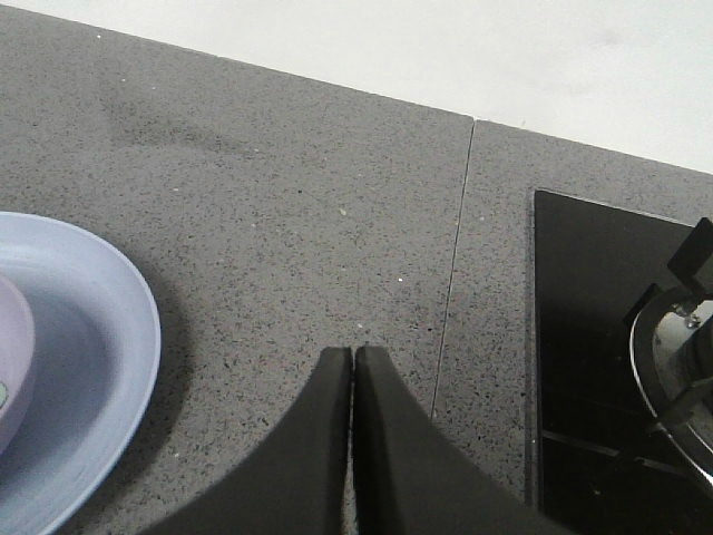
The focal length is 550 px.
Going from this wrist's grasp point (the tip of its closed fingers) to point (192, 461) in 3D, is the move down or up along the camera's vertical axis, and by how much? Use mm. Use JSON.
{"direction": "down", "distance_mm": 75}

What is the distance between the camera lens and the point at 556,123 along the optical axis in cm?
52.8

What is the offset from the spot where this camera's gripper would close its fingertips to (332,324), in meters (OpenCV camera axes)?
(-0.016, 0.018, 0.220)

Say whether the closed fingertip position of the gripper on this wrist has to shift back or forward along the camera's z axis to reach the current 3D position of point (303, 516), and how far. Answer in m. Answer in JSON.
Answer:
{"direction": "back", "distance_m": 0.060}

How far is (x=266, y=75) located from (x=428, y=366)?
1.163ft

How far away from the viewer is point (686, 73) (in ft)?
1.55

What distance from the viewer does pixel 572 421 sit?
30.9cm

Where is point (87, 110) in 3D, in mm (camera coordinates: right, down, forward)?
(-228, -115, 467)

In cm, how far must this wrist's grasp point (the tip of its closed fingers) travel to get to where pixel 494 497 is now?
5.7

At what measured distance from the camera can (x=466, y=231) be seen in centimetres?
42.2

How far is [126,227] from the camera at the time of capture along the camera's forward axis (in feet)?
1.23

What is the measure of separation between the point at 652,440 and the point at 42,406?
32.0cm

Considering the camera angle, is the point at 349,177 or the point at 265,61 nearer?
the point at 349,177

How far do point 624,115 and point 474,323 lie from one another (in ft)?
0.93

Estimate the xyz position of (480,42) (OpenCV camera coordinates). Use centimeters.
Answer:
(11.0, -18.3, 49.5)

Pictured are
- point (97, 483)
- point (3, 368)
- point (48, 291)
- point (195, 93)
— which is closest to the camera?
point (97, 483)

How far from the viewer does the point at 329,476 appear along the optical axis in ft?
0.23

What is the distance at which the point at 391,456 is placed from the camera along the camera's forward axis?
7.5 cm

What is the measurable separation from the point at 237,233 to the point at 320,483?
1.086ft

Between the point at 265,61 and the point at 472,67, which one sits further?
the point at 265,61

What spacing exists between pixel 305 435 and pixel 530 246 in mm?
366

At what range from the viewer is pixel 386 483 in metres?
0.07

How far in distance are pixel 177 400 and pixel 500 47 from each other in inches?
15.64

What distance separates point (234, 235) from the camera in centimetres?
38.5

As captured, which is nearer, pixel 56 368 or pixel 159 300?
pixel 56 368

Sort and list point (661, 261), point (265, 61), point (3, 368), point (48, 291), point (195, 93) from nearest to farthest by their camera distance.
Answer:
1. point (3, 368)
2. point (48, 291)
3. point (661, 261)
4. point (195, 93)
5. point (265, 61)

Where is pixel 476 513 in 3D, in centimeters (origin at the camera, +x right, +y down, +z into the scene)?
(1.3, 2.9, 6.1)
